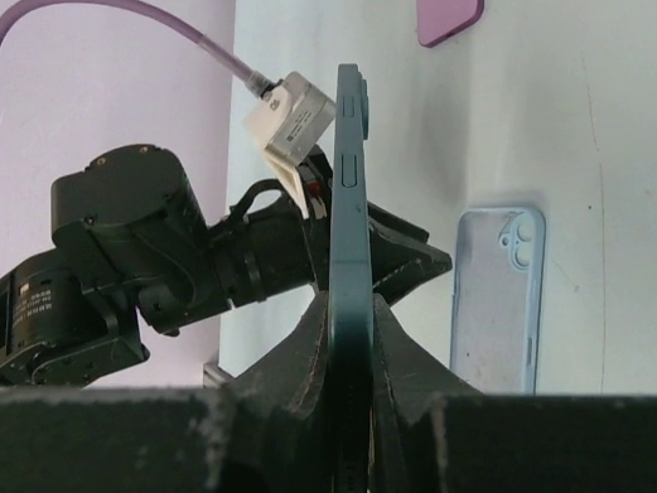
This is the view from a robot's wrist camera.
* **the phone located at (349, 193) depth (from camera):** 13 cm
* **depth at pixel (473, 97):** 39 cm
* **depth excess of pixel (250, 154) over pixel (298, 381):** 71 cm
* **pixel (170, 293) range from camera:** 30 cm
